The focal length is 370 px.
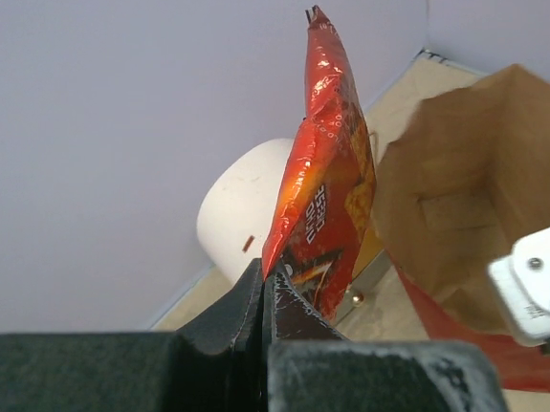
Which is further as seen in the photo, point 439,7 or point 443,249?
point 439,7

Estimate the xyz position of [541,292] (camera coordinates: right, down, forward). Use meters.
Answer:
(0.123, 0.040, 0.166)

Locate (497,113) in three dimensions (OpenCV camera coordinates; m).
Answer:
(0.282, -0.117, 0.455)

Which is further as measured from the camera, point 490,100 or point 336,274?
point 490,100

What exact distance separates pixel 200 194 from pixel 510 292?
0.534 metres

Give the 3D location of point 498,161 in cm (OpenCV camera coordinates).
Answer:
(32.0, -6.4, 51.6)

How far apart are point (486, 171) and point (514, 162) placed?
8.5 centimetres

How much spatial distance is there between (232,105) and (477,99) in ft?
1.148

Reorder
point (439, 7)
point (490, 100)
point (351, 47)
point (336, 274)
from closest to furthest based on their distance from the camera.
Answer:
point (336, 274), point (490, 100), point (351, 47), point (439, 7)

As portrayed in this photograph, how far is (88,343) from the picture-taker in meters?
0.033

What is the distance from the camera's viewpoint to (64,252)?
1.769 ft

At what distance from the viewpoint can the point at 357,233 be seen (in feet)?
0.665

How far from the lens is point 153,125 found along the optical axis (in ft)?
1.720

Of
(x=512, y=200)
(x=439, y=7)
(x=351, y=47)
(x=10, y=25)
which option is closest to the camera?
(x=10, y=25)

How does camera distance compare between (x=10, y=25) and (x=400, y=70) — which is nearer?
(x=10, y=25)

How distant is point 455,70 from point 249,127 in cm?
47.7

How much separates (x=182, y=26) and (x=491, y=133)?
43.3 cm

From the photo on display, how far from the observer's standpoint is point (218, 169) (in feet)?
2.107

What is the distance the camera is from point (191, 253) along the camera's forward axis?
70.6cm

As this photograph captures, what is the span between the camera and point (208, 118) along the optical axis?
0.574 meters

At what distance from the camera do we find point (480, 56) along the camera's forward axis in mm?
767

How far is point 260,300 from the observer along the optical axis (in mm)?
98

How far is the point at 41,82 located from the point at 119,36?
0.101 meters
